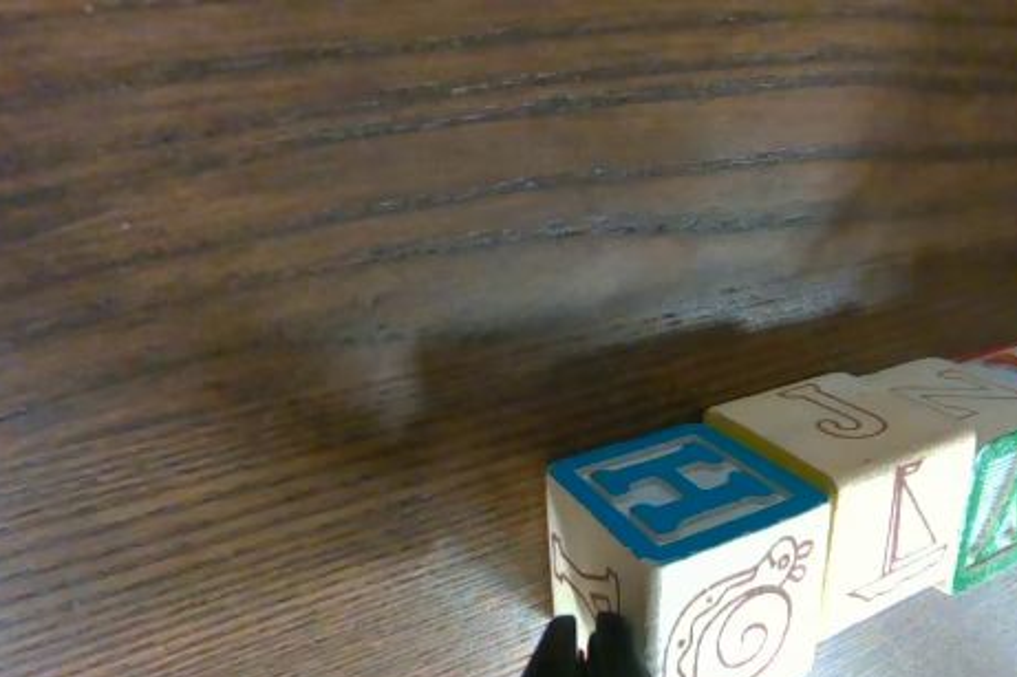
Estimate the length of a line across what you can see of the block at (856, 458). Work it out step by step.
Actual size ≈ 3.8 cm
Endpoints: (815, 379), (923, 587)
Apparent size = sqrt((923 - 815)^2 + (587 - 379)^2) = 234 px
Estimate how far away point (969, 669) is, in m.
0.21
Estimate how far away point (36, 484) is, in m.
0.08
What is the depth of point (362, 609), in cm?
10.2
